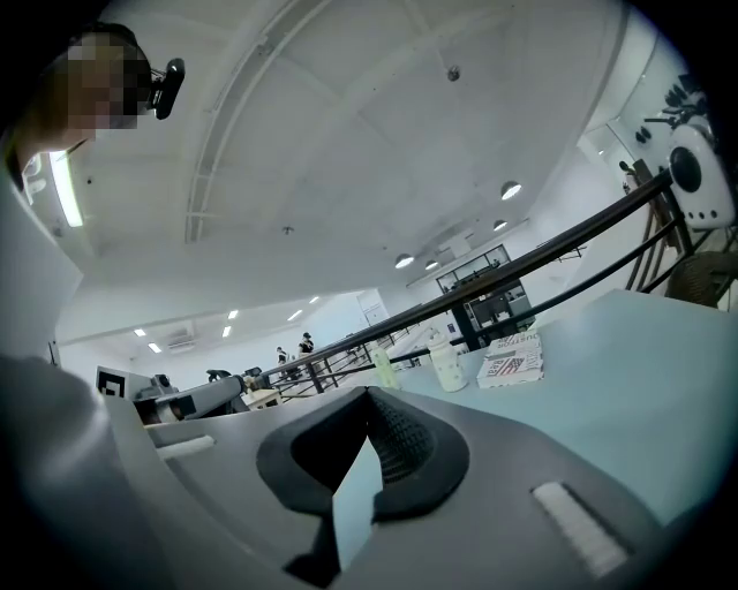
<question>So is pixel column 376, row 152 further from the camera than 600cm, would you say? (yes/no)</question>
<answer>No</answer>
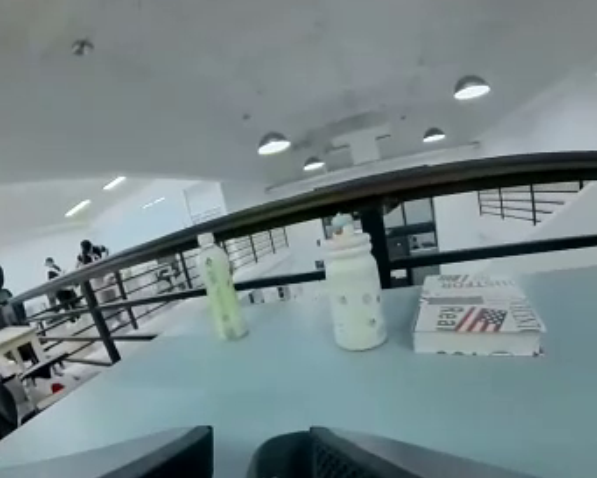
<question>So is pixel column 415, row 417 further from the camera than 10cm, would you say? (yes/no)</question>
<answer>Yes</answer>
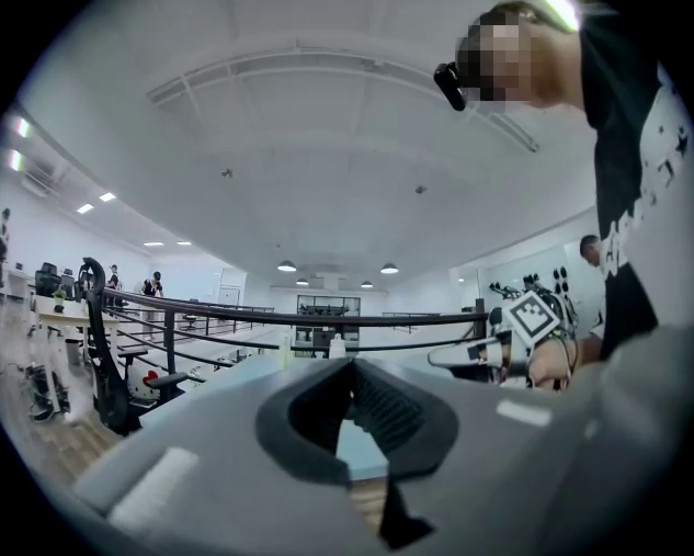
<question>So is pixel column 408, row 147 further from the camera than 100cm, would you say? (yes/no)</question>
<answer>Yes</answer>
